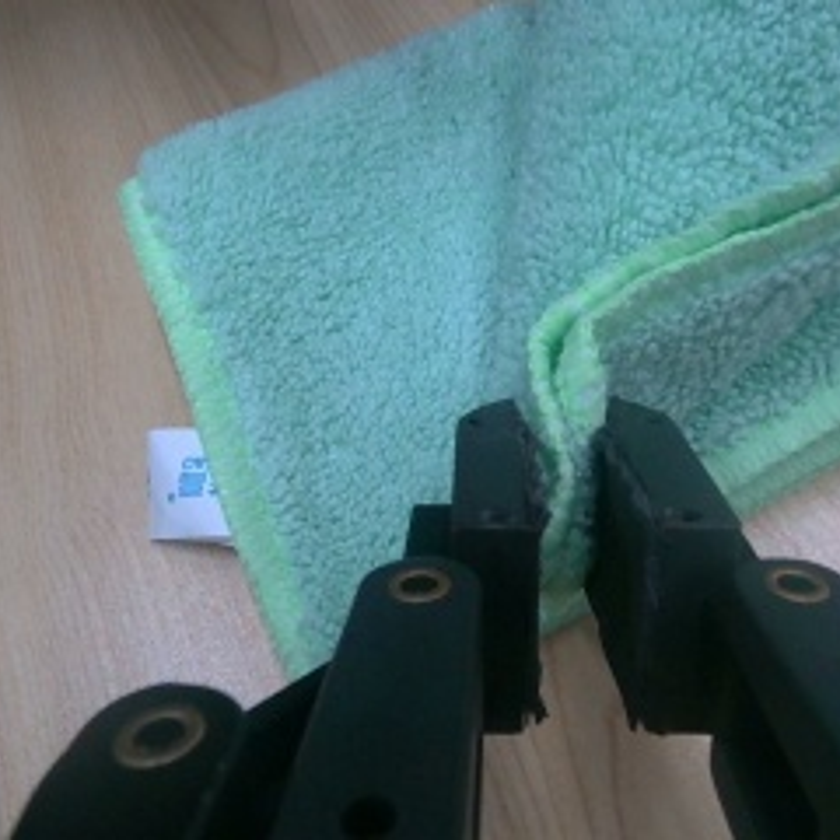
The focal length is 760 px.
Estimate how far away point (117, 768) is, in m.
0.054
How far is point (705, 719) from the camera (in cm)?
7.6
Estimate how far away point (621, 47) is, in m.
0.116
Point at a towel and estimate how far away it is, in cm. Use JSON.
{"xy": [603, 201], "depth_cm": 10.7}
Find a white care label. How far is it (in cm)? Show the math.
Location: (187, 516)
Edges: (185, 427), (190, 539)
Apparent size = √((190 - 185)² + (539 - 427)²) = 112 px
Real size ≈ 2.1 cm
Distance from the camera = focal length · real size / apparent size = 760 · 2.1 / 112 = 14.2 cm
